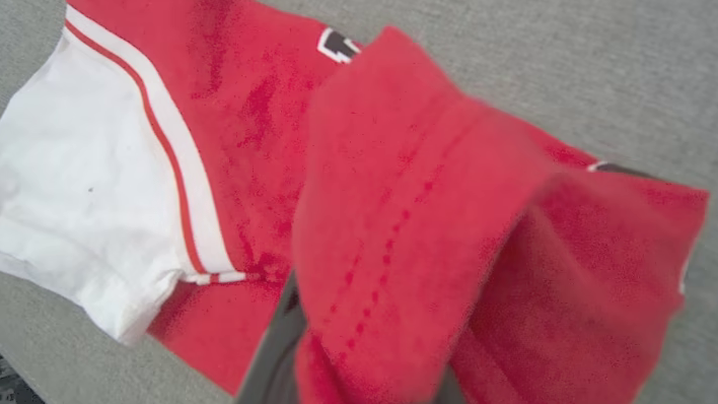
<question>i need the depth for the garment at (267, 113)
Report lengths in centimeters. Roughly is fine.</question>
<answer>19 cm</answer>
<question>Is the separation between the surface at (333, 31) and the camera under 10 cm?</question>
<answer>no</answer>
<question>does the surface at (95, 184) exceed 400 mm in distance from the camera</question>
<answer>no</answer>
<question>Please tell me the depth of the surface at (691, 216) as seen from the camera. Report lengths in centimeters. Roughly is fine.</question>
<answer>14 cm</answer>
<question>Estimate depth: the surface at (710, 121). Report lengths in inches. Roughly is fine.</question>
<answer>6 in</answer>
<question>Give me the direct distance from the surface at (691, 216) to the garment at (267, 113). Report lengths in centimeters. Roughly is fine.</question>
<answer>15 cm</answer>
